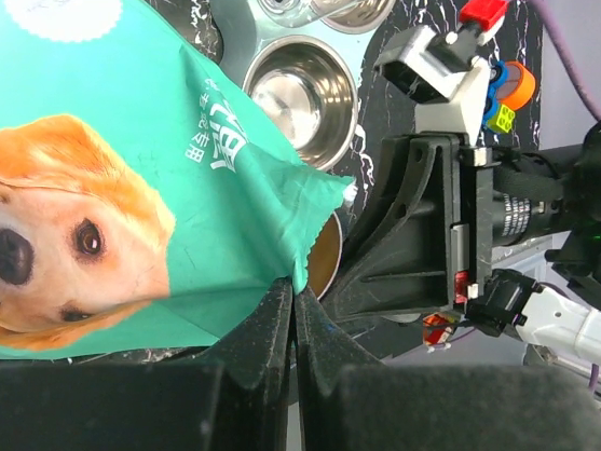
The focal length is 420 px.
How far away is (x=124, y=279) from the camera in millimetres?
158

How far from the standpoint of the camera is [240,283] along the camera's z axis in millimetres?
155

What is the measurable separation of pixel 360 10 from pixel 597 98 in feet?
1.525

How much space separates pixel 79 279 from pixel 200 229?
4.9cm

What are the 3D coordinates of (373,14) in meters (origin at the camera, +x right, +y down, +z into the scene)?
(0.076, -0.219, 0.444)

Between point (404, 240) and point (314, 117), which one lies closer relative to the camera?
point (404, 240)

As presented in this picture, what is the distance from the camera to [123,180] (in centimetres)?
15.9

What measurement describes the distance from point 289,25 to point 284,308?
349 millimetres

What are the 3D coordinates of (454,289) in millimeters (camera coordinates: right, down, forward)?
(91, 38, 249)

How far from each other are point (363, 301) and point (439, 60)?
141 mm

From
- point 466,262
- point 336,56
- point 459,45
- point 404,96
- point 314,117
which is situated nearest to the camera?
point 459,45

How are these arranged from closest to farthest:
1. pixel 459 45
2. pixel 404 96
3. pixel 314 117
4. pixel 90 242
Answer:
1. pixel 90 242
2. pixel 459 45
3. pixel 314 117
4. pixel 404 96

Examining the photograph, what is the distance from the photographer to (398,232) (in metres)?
0.244

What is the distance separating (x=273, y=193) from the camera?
5.85 inches

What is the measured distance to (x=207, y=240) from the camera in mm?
158

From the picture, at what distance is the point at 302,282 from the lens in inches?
5.28

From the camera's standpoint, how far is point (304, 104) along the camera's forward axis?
0.459 meters

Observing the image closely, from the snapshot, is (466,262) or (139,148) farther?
(466,262)

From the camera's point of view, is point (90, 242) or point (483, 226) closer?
point (90, 242)

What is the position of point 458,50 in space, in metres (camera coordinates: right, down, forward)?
(0.083, -0.093, 0.226)

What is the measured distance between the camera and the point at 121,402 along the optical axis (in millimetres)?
31

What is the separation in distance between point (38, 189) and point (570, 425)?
0.171 metres

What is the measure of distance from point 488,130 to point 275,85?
0.376 meters
